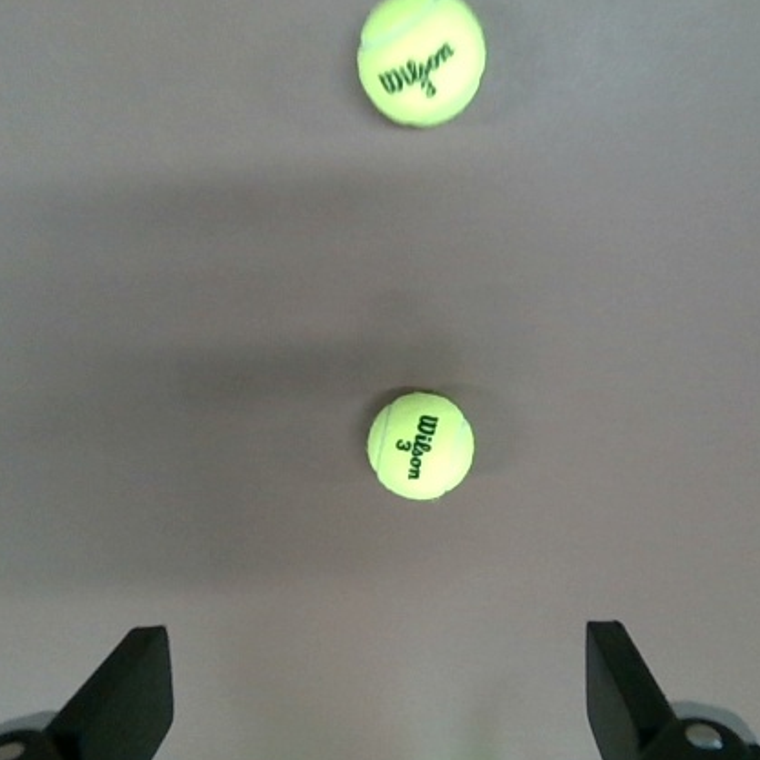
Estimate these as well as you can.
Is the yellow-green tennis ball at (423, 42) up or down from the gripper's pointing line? up
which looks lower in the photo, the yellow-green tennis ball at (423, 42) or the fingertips the fingertips
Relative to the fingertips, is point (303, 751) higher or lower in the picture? lower
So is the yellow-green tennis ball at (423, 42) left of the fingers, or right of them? right
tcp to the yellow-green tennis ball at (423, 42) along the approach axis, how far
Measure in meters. approx. 0.209 m
